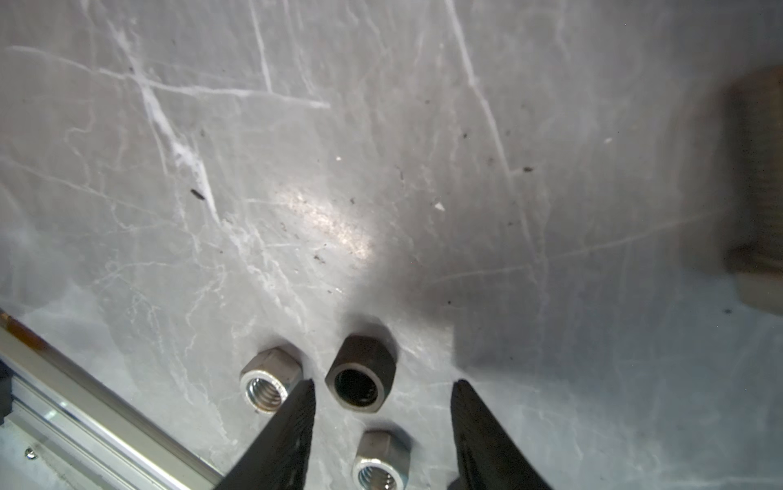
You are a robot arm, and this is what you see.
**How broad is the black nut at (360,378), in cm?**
2.3

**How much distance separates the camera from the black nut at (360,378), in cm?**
10.8

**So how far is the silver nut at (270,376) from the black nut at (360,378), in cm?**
3.7

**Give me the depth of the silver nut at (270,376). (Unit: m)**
0.112

